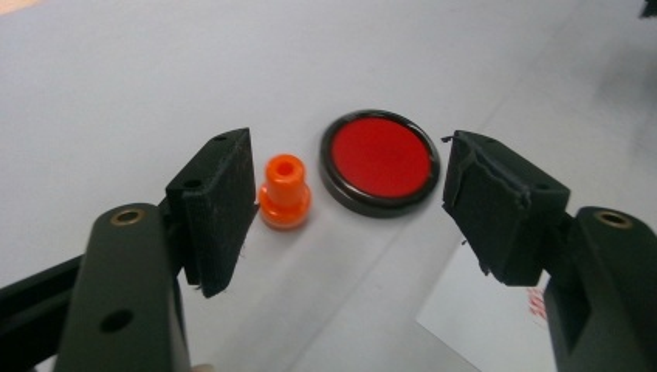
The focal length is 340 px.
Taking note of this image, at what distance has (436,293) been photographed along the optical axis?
0.160m

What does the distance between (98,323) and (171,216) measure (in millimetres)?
33

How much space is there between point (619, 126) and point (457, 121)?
128 millimetres

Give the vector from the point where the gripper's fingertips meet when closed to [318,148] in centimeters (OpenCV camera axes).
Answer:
(-1.1, -1.8, 9.2)

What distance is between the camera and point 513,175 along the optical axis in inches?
3.25

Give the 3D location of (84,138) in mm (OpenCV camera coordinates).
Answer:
(-133, -26, 182)

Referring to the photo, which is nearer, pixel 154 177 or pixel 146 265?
pixel 146 265

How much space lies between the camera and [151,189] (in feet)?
0.559

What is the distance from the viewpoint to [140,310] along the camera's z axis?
0.170 feet

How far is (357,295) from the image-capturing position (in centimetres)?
15.5

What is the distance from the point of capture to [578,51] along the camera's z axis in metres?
0.295

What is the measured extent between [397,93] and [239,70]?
109 millimetres

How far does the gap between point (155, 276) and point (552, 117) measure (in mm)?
274

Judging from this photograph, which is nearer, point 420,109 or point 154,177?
point 154,177

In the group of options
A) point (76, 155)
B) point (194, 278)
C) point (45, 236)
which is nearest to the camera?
point (194, 278)

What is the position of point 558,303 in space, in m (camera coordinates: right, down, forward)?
(0.050, 0.025, 0.072)

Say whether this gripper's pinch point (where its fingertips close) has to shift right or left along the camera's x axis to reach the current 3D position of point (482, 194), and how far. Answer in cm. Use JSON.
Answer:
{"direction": "right", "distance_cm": 3.8}

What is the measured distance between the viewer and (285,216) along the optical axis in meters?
0.158

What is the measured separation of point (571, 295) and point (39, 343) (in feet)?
0.351

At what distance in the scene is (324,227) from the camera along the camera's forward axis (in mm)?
172

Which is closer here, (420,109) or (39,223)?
(39,223)

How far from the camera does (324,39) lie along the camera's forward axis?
0.843 feet

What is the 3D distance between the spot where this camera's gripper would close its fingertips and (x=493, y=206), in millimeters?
44

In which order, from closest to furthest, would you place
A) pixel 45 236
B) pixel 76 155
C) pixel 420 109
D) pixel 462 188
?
pixel 462 188
pixel 45 236
pixel 76 155
pixel 420 109

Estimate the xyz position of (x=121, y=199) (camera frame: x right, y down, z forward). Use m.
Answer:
(-0.103, 0.006, 0.166)

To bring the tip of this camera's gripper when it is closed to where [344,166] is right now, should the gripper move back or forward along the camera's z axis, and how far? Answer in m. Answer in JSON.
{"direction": "forward", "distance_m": 0.072}

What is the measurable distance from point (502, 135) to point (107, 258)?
232 mm
